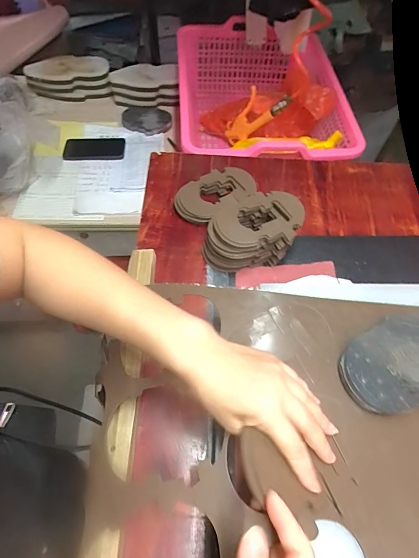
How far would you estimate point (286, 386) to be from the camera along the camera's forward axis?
11.36 inches

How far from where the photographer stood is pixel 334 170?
605mm

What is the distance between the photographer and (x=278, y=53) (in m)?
0.924

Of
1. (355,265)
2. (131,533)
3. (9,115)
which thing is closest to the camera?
(131,533)

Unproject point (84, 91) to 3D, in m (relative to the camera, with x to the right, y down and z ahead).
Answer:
(-0.356, -0.534, 0.969)

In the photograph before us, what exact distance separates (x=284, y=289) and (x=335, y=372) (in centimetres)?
10.8

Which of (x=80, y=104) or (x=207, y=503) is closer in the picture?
(x=207, y=503)

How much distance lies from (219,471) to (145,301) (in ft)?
0.534

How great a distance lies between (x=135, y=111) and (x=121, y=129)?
3.08 inches

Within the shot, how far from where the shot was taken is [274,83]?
3.282 ft

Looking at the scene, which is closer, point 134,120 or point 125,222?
point 125,222

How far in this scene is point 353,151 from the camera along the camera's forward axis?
68.5 centimetres

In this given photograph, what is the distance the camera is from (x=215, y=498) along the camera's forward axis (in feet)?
0.958

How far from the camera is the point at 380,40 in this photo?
5.956 feet

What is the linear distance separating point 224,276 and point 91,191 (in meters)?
0.495

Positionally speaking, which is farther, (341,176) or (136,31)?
(136,31)

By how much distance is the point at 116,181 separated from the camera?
2.697 feet

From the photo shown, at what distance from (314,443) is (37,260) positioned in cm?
28.3

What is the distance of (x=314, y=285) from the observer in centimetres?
41.2

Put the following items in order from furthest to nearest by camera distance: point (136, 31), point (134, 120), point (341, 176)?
1. point (136, 31)
2. point (134, 120)
3. point (341, 176)

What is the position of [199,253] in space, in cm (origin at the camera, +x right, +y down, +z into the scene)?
(-1.5, -3.7, 50.7)

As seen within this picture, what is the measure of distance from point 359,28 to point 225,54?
4.216 feet

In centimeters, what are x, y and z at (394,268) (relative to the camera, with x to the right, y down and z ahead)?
(27.3, -1.5, 50.2)
